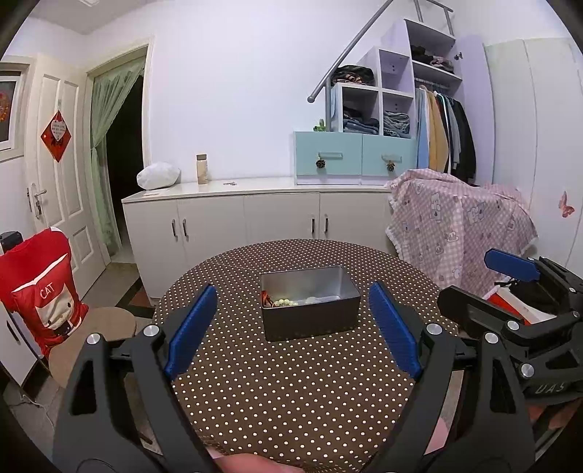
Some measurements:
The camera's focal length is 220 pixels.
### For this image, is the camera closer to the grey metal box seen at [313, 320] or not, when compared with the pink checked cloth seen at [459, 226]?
Yes

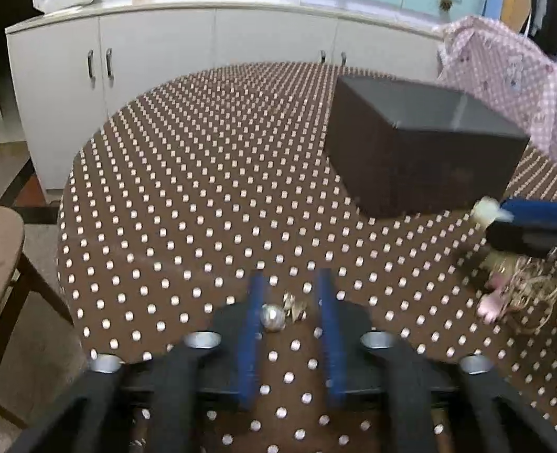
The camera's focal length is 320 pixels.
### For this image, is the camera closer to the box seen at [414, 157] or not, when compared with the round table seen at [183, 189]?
Yes

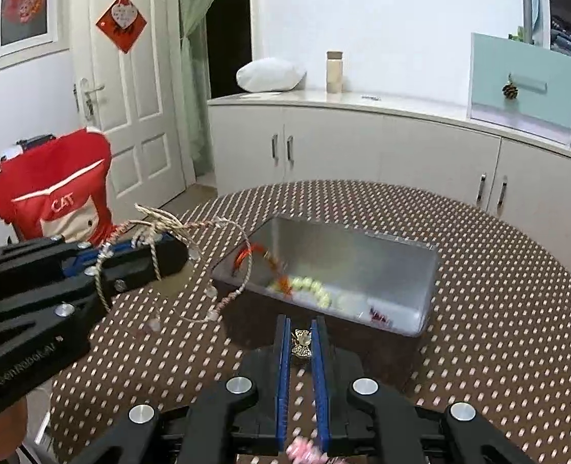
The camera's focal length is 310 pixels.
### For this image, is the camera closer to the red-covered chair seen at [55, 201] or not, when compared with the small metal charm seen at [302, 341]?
No

